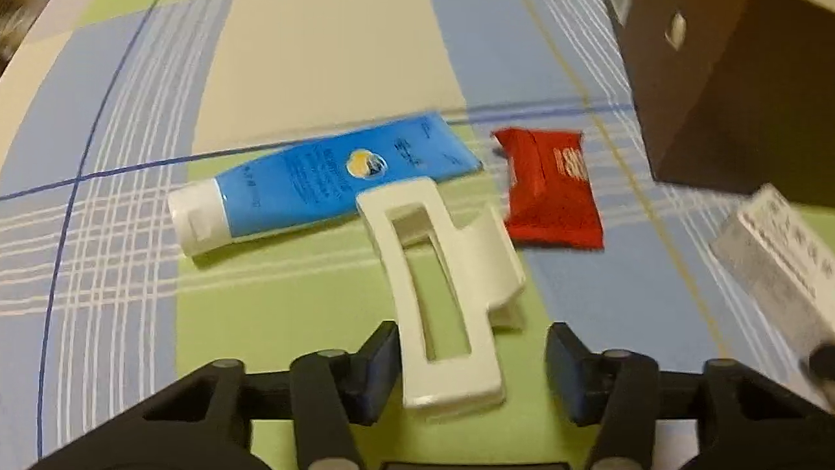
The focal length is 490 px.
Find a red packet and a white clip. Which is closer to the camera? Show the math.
Red packet: pixel (552, 198), depth: about 20.2 cm
White clip: pixel (400, 213), depth: about 17.7 cm
Comparison: 17.7 < 20.2
Answer: white clip
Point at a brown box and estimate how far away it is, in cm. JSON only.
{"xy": [782, 58], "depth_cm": 16.5}
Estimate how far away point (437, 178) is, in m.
0.22
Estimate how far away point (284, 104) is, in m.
0.24
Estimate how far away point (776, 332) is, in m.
0.19
